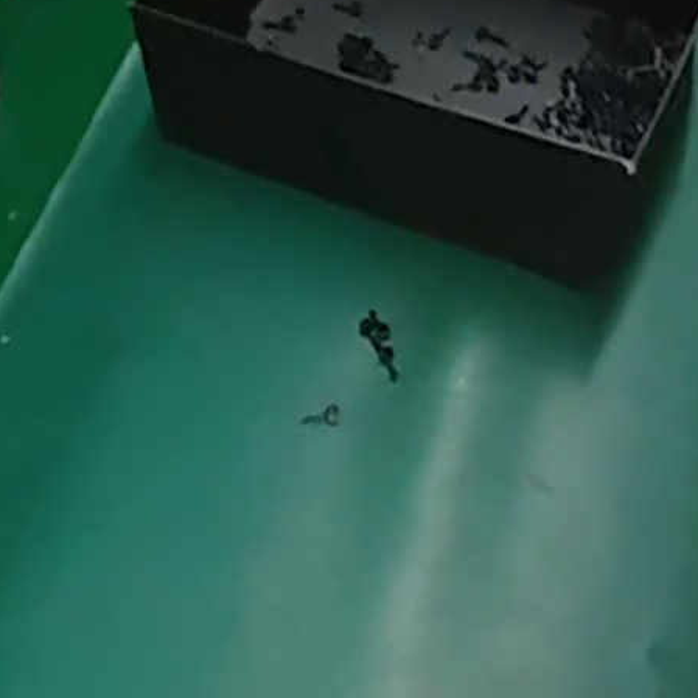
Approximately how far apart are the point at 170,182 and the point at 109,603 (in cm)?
20.4

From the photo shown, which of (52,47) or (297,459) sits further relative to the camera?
(52,47)

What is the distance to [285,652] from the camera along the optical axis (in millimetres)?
433

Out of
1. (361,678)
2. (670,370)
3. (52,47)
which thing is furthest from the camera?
(52,47)

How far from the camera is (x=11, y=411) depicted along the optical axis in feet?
1.542

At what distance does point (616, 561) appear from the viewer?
43.6 centimetres

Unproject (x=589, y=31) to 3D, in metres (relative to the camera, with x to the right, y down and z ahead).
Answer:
(0.132, -0.173, 0.584)

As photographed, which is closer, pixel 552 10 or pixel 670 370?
pixel 670 370

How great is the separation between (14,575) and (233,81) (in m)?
0.270

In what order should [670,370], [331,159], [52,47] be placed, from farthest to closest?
[52,47] > [331,159] > [670,370]

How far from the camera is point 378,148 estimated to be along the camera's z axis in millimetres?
534

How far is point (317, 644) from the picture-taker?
1.420ft

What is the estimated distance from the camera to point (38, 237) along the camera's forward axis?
51.3 cm

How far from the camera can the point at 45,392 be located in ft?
1.561

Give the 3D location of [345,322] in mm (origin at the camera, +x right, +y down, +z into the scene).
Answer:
(-1, -12, 490)

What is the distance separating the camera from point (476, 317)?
19.41 inches

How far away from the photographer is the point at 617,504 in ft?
1.474

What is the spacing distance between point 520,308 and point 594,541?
0.379 feet

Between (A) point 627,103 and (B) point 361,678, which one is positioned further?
(A) point 627,103

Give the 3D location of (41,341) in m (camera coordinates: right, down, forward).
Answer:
(-0.139, -0.003, 0.489)

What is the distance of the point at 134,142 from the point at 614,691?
33.1cm

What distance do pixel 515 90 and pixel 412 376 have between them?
0.184 m

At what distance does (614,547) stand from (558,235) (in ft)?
0.502
